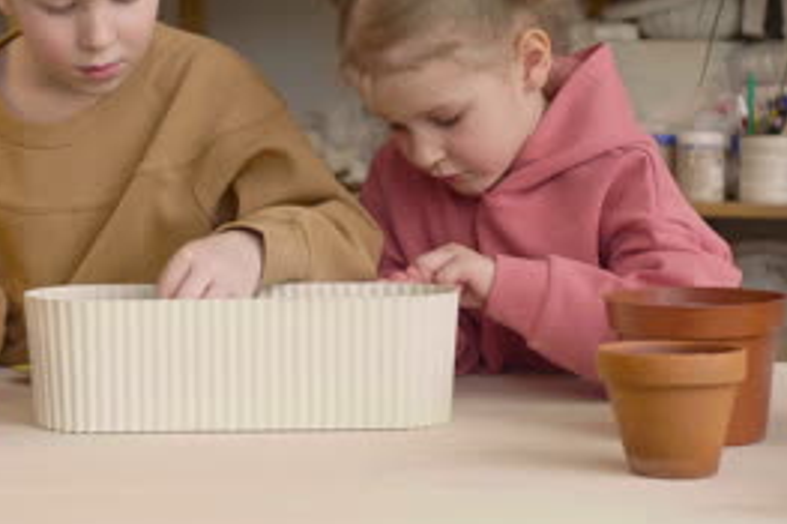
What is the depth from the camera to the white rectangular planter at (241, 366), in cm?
97.3
